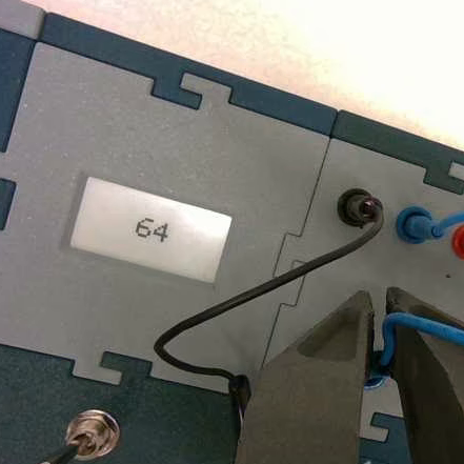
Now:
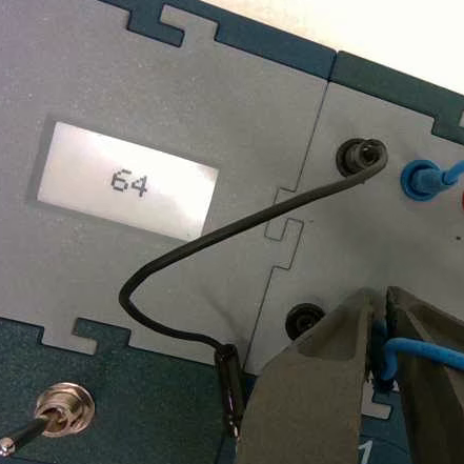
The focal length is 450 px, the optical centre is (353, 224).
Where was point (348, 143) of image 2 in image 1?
[349, 193]
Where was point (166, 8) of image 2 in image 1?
[186, 76]
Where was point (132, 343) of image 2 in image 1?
[153, 374]
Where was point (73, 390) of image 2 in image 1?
[100, 417]
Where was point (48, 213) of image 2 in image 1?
[81, 257]
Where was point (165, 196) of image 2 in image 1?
[184, 241]
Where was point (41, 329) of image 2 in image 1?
[72, 362]
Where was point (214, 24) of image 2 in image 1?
[228, 89]
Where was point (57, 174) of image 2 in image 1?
[88, 223]
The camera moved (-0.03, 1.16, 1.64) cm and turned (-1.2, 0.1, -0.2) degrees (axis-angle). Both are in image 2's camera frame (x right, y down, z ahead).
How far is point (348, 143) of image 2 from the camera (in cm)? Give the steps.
In image 1: (349, 193)
Lens distortion: small
Corrected for the turn = (349, 193) rotated by (1.2, -0.1, 0.2) degrees = (348, 183)
Shift in y = 183 − 143 = 40 px
Pixels from centre = 183 − 224 = -41 px
Depth = (focal length × move down − pixels from centre × move ahead) / shift = (450 × 1.16 − (-41) × 1.64) / 40 = (522 − (-67.24)) / 40 = 589.24 / 40 = 14.7 cm
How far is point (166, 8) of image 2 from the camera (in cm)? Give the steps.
In image 1: (186, 76)
Lens distortion: small
Corrected for the turn = (186, 76) rotated by (1.2, -0.1, 0.2) degrees = (184, 65)
Shift in y = 65 − 8 = 57 px
Pixels from centre = 65 − 224 = -159 px
Depth = (focal length × move down − pixels from centre × move ahead) / shift = (450 × 1.16 − (-159) × 1.64) / 57 = (522 − (-260.76)) / 57 = 782.76 / 57 = 13.7 cm
